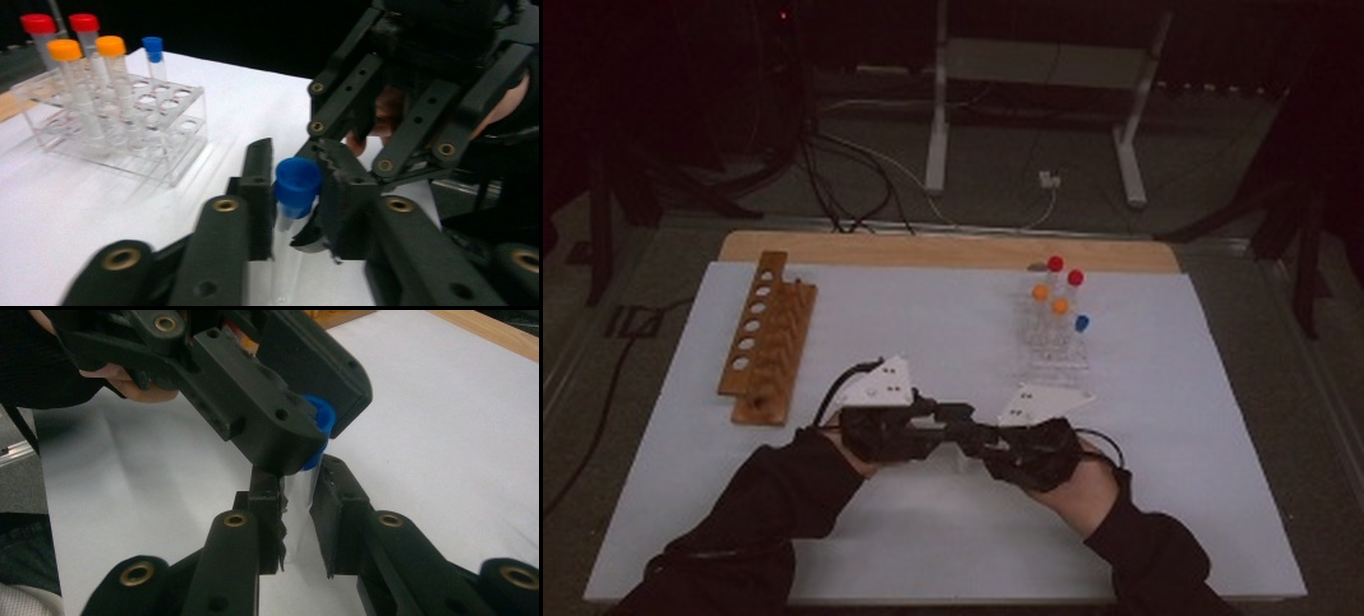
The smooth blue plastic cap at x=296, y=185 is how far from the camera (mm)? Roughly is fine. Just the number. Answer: 97
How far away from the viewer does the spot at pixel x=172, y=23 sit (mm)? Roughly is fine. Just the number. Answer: 1097
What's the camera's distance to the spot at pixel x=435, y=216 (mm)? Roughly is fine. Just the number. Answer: 276
